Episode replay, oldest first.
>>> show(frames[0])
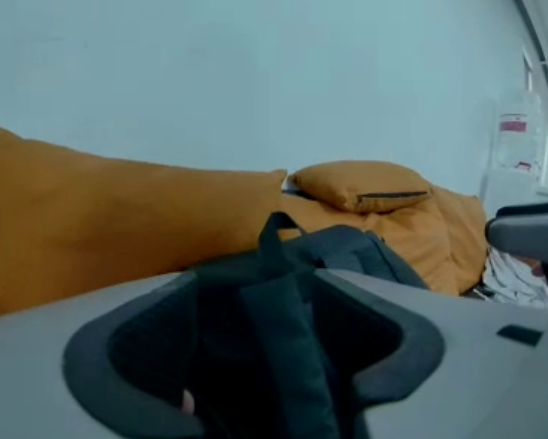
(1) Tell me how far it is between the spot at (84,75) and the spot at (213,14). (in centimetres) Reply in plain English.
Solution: Somewhere around 29.9 cm.
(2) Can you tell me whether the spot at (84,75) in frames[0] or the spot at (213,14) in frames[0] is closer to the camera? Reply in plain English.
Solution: It's the spot at (84,75) in frames[0].
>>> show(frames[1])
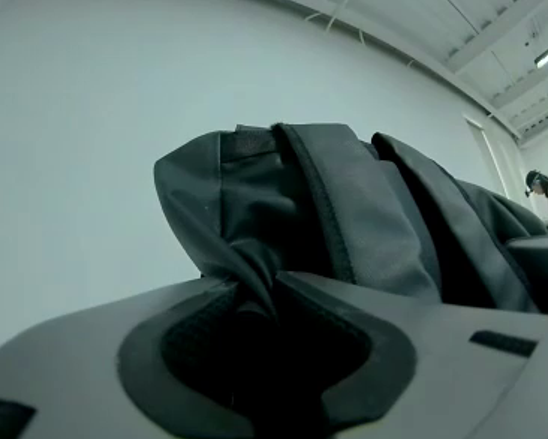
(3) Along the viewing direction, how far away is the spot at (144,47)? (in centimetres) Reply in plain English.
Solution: 64.2 cm or so.
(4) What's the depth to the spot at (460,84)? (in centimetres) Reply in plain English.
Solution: Approximately 187.2 cm.
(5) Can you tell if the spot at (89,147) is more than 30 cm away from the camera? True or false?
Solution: true
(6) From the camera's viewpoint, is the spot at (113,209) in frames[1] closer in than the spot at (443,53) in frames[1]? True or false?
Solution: true
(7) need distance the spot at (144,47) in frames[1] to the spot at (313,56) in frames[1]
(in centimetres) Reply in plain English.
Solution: They're about 90.2 cm apart.
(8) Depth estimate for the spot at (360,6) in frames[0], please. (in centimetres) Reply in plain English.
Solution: 45.1 cm from the camera.
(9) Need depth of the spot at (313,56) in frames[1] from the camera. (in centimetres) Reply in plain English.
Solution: Approximately 105.2 cm.
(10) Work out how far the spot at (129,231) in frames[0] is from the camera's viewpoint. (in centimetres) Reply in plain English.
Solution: About 25.4 cm.
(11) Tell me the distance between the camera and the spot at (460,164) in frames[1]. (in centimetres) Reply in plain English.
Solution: About 149.4 cm from the camera.
